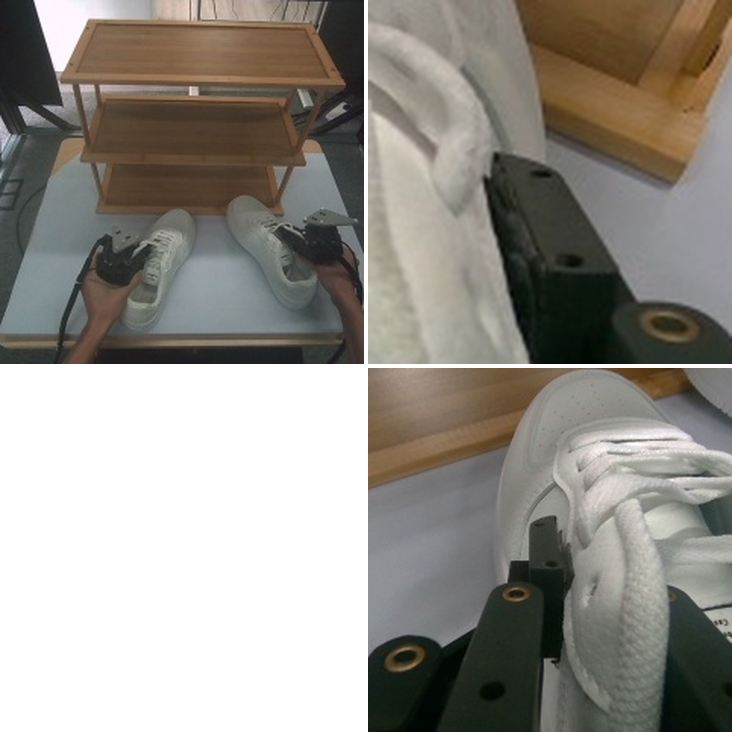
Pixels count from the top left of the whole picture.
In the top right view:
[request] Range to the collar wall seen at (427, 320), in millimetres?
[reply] 66 millimetres
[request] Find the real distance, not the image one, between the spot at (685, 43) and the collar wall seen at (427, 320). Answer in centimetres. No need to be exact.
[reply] 18 centimetres
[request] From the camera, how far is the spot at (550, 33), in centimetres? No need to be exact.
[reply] 22 centimetres
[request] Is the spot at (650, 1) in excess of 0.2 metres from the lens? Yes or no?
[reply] yes
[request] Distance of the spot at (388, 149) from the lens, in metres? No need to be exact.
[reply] 0.09 metres
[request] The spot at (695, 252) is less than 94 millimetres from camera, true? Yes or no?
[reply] no
